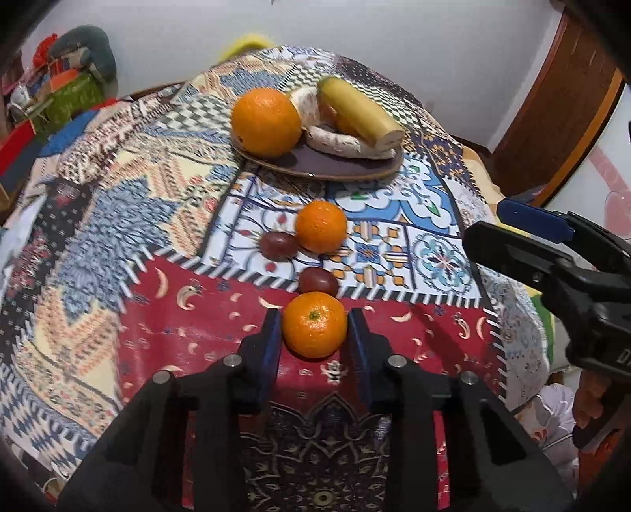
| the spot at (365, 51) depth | 1.043 m |
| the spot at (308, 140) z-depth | 0.242 m |
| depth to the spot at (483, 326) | 0.142 m |
